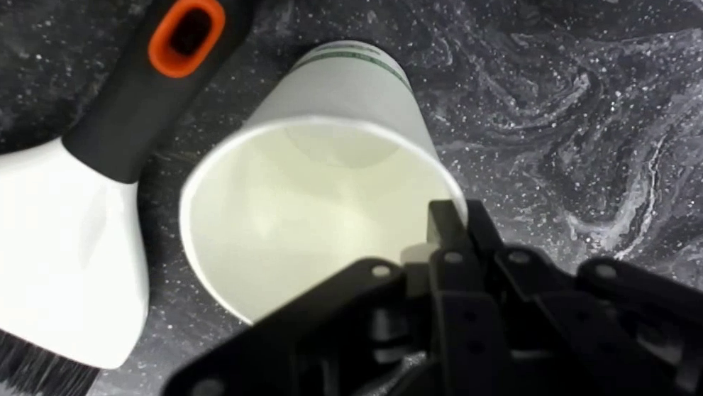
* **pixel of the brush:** x=79, y=180
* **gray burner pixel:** no gray burner visible
